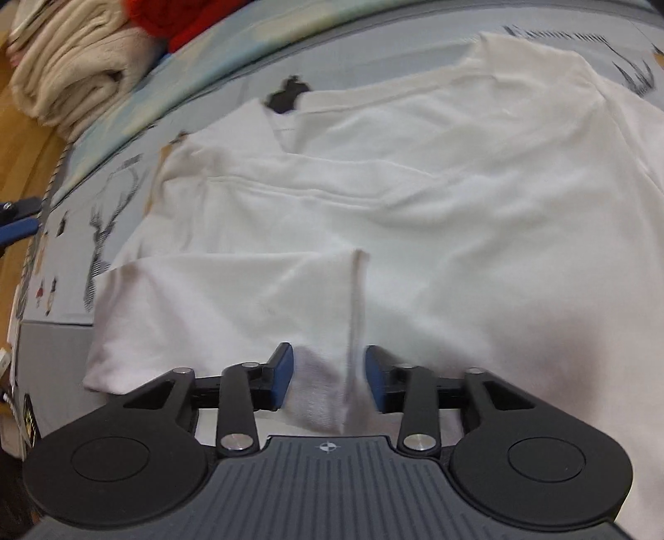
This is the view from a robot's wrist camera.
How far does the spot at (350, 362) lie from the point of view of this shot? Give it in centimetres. 14.6
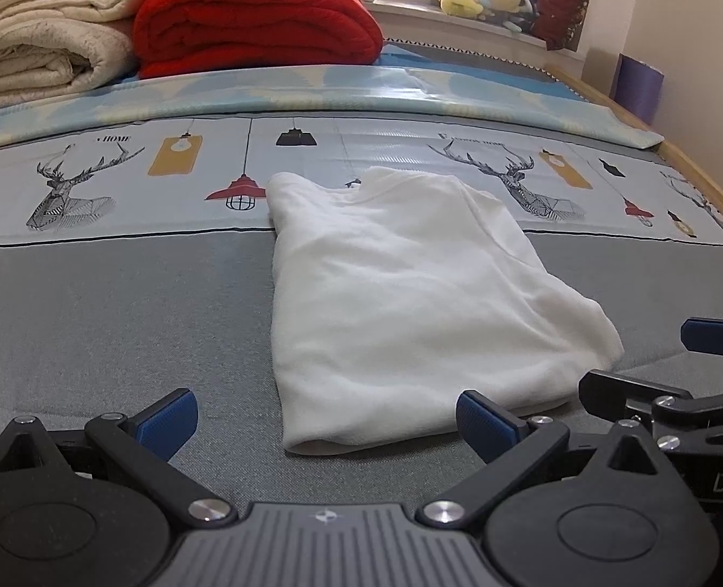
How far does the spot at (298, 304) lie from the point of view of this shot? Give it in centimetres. 26.2
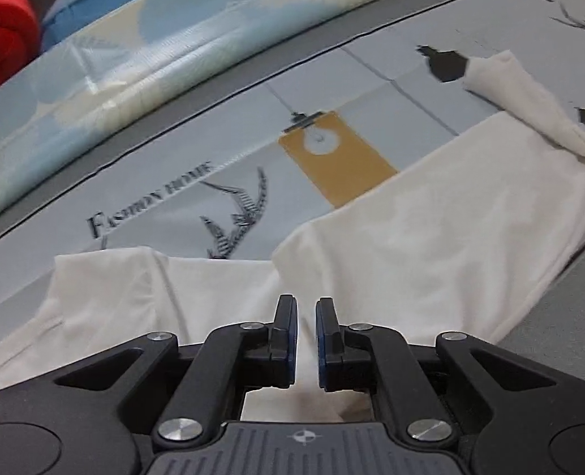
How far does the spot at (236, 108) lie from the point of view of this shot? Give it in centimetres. 39.6
